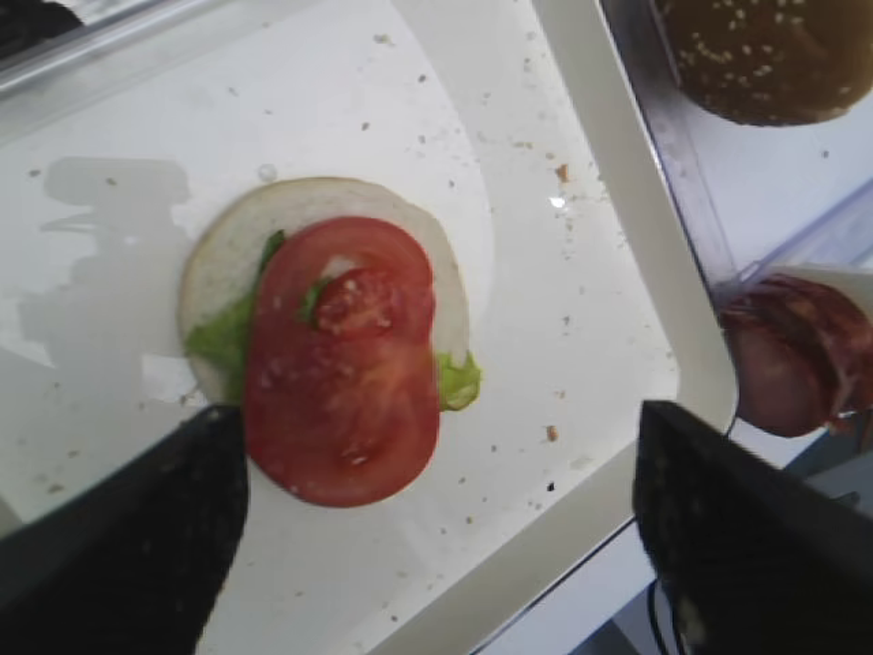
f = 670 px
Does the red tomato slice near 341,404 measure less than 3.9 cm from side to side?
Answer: no
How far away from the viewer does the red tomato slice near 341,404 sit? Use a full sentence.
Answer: From where the picture was taken, the red tomato slice near 341,404 is about 20.4 cm away.
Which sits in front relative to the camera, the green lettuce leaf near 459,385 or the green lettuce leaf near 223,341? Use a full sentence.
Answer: Of the green lettuce leaf near 459,385 and the green lettuce leaf near 223,341, nearest the camera position is the green lettuce leaf near 223,341.
